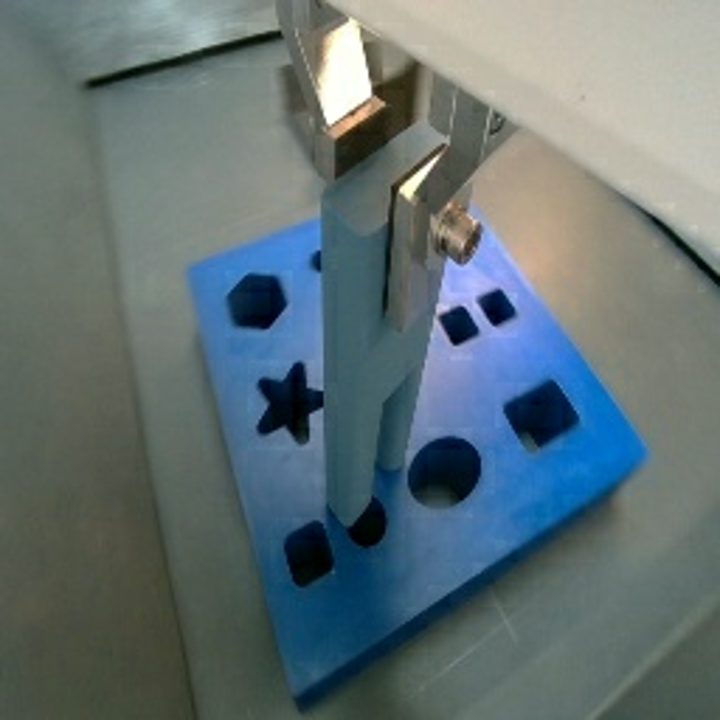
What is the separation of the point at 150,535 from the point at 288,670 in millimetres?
119

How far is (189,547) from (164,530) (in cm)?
2.0

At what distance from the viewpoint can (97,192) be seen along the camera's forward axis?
42.0 centimetres

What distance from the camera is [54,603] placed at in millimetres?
210

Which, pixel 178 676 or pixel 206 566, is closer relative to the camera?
pixel 178 676

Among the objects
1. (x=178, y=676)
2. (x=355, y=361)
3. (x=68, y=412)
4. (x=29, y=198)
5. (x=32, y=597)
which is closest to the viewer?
(x=355, y=361)

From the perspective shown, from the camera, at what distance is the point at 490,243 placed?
0.34m

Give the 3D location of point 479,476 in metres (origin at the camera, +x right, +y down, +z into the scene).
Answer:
(0.074, 0.050, 0.256)

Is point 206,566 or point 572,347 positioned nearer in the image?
point 206,566

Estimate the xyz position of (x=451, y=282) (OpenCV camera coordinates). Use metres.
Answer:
(0.073, -0.044, 0.322)

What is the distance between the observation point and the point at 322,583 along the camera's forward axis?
22.3 centimetres

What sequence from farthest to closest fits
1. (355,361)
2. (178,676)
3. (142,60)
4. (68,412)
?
(142,60) → (68,412) → (178,676) → (355,361)

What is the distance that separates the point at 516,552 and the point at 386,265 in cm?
16.0

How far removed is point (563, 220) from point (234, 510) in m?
0.37

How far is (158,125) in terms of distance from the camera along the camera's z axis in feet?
1.62

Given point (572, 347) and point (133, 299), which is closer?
point (572, 347)

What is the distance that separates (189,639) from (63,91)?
0.46 m

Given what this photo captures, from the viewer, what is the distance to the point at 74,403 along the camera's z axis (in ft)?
0.91

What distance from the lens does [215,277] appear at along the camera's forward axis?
317mm

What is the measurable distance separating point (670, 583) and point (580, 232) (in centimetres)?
25.3

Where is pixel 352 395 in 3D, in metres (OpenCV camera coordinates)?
(0.000, 0.009, 0.167)

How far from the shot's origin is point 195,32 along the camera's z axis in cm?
55.0

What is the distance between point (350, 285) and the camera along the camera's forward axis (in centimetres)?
13.7
